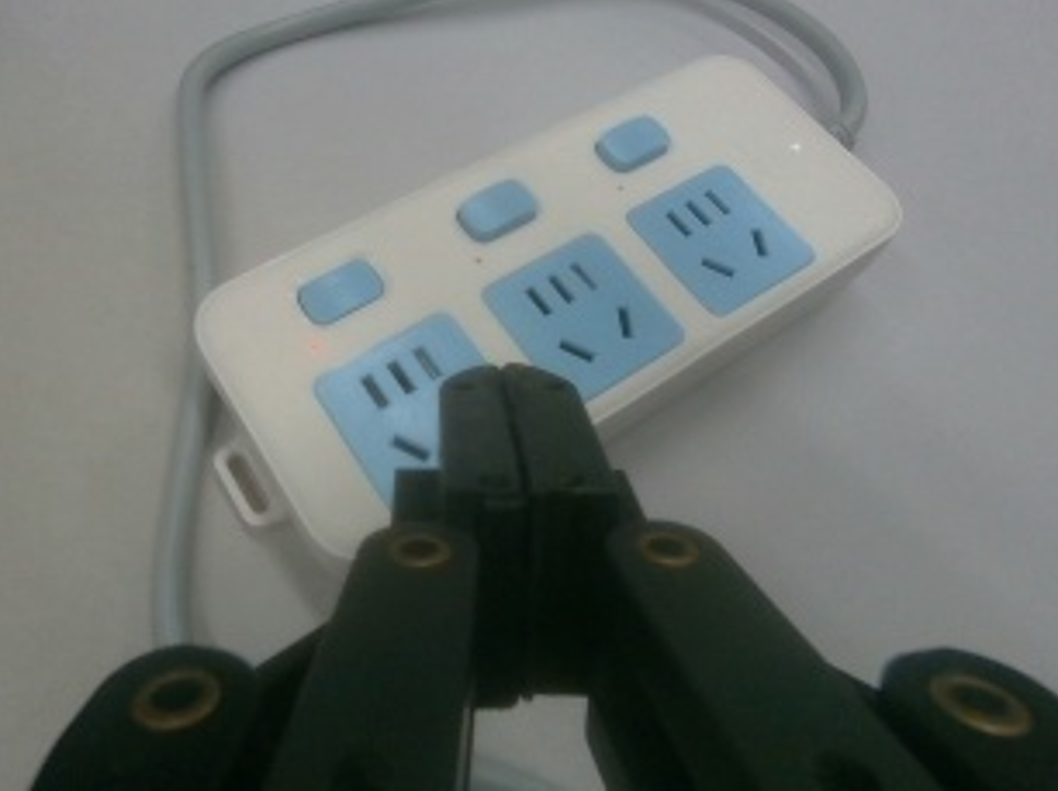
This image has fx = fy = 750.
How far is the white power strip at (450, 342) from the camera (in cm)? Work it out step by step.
Actual size ≈ 17.6 cm
Edge pixels: (219, 450), (853, 157)
Size in pixels = sqrt((853 - 219)^2 + (450 - 157)^2) = 698 px
Distance = focal length * actual size / size in pixels = 750 * 17.6 / 698 = 18.9 cm
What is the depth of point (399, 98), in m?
0.233
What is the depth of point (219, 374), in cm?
15.6
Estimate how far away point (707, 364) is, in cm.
17.5
